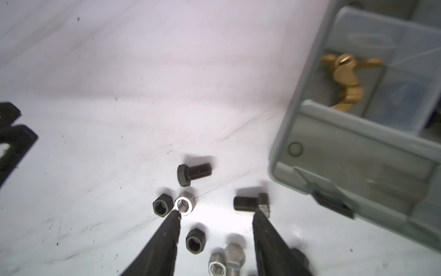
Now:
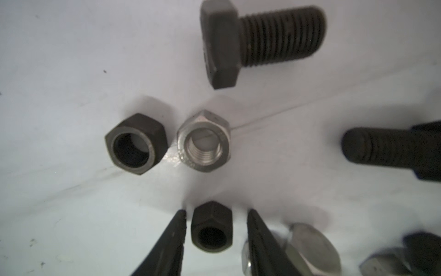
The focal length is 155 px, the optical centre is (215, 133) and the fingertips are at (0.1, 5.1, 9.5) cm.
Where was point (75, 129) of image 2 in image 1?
[142, 200]
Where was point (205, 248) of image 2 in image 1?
[189, 250]
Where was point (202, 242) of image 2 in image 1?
[190, 248]
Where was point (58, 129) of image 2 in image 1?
[136, 200]
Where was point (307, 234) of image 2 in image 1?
[232, 247]
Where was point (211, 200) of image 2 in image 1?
[193, 228]
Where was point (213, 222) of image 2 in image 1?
[192, 237]
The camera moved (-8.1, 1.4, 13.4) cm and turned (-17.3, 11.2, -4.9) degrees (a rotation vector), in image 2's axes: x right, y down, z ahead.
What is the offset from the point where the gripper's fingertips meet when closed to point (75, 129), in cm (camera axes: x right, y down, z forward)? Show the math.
In image 1: (142, 200)
Lens distortion: small
With the camera's turn undone = (142, 200) rotated by (17.3, -11.2, 4.9) degrees = (104, 146)
Disparity in x = 104 - 75 = 29 px
Pixels from centre = 104 - 215 = -111 px
Depth = (focal length * move right - pixels from centre * move ahead) / disparity = (155 * (-8.1) - (-111) * 13.4) / 29 = (-1255.5 - (-1487.4)) / 29 = 231.9 / 29 = 8.0 cm
Right of the camera = (x - centre x) * depth / focal length = (75 - 215) * 8.0 / 155 = -7.2 cm
Down from the camera = (y - centre y) * depth / focal length = (129 - 133) * 8.0 / 155 = -0.2 cm
From the fingertips = (right, down, depth) - fingertips = (-7.2, -0.2, 8.0) - (0.1, 5.1, 9.5) = (-7.3, -5.3, -1.5) cm
If I closed now, would that point be between the fingertips? no
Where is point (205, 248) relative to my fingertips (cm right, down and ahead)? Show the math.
In image 1: (189, 250)
Lens distortion: small, but non-square pixels can throw off triangulation
Depth: about 8.9 cm
Right of the camera: about -0.6 cm
Down from the camera: about 6.2 cm
From the fingertips = (right, down, depth) - fingertips = (-0.6, 6.2, 8.9) - (0.1, 5.1, 9.5) = (-0.7, 1.1, -0.6) cm
If I closed now, would that point be between the fingertips? yes
